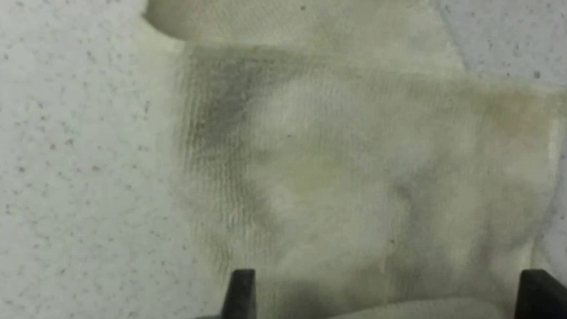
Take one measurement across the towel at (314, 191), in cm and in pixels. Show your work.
True size ≈ 15.3 cm
Endpoints: (171, 191), (554, 191)
Size in the image = 554 − 171 = 383 px
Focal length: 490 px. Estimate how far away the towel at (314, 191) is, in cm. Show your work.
Depth = focal length × true size / size in the image = 490 × 15.3 / 383 = 19.6 cm
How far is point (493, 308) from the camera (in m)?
0.20
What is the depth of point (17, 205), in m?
0.19
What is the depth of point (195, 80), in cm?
17.2
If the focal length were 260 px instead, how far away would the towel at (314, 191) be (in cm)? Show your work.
Depth = focal length × true size / size in the image = 260 × 15.3 / 383 = 10.4 cm
